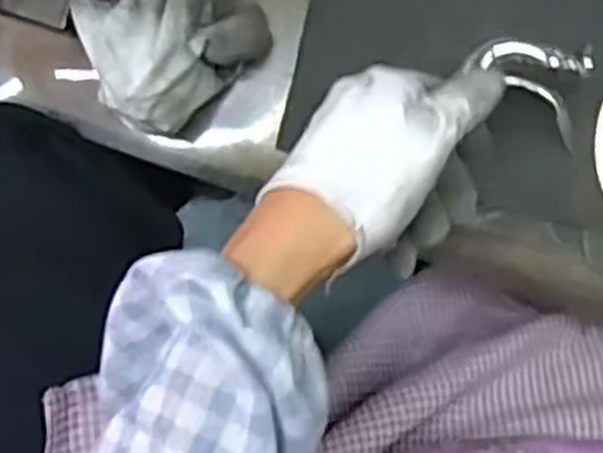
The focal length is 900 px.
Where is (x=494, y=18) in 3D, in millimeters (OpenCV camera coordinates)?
(99, -107, 459)

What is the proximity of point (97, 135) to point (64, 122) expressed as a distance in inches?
0.73

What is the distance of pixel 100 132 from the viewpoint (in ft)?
1.655

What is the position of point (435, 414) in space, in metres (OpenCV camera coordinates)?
(0.079, 0.110, 0.526)

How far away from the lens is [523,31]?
45.9 cm

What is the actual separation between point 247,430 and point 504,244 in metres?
0.199

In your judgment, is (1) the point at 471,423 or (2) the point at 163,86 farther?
(1) the point at 471,423

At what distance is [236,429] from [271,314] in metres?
0.048

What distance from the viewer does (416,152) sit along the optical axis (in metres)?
0.360

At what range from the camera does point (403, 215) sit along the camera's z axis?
35.7cm

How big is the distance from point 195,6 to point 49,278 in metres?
0.154

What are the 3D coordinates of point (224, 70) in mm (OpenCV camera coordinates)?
(-41, -82, 475)

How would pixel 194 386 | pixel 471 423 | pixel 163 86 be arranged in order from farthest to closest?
pixel 471 423 → pixel 163 86 → pixel 194 386

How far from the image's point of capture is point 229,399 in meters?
0.346

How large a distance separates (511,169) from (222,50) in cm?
16.2

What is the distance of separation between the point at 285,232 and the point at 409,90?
83 mm

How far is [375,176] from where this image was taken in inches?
14.00

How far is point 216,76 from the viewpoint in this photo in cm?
47.1

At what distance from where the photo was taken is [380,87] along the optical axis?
0.376 metres

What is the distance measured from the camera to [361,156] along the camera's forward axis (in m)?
0.360

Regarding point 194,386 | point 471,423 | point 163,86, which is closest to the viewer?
point 194,386

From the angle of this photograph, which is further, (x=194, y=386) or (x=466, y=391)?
(x=466, y=391)

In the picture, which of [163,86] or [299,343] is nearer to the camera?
[299,343]
